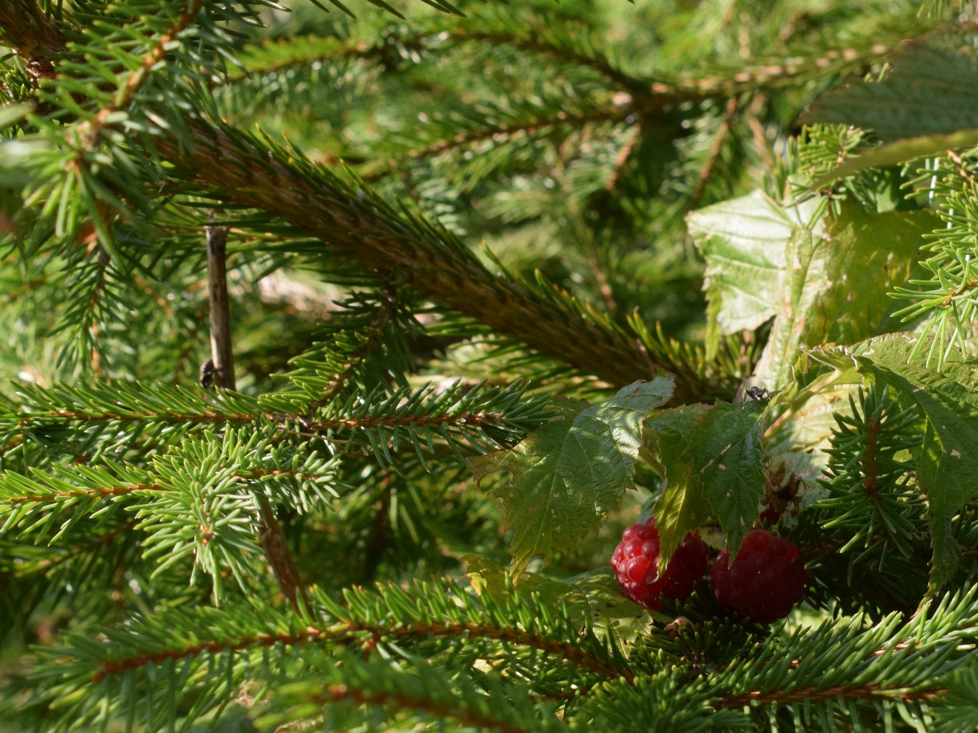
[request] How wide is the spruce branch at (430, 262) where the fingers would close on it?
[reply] Something like 1.4 cm.
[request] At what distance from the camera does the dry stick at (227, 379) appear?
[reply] Approximately 34.3 cm.
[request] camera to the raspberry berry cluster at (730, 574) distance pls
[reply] 28.6 cm.
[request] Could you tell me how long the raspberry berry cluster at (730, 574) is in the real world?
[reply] close to 3.4 cm
